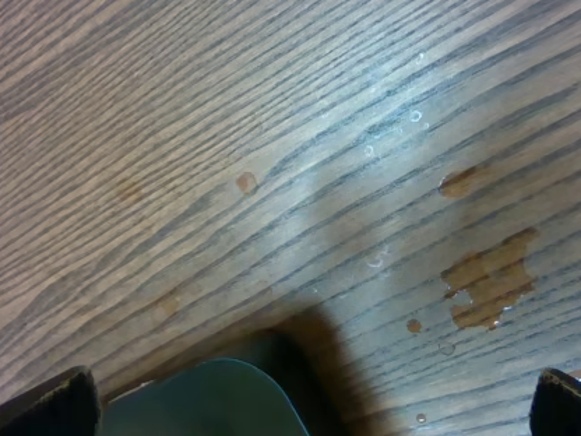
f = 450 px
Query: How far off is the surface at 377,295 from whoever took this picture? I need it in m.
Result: 0.190 m
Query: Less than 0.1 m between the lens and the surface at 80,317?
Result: no
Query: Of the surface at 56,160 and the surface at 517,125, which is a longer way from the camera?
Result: the surface at 56,160
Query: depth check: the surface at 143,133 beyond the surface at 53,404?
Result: yes
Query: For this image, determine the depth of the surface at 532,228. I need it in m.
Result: 0.166 m
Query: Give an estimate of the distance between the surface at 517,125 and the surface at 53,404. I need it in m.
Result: 0.163 m
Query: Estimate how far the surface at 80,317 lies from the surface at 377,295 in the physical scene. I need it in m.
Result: 0.158 m
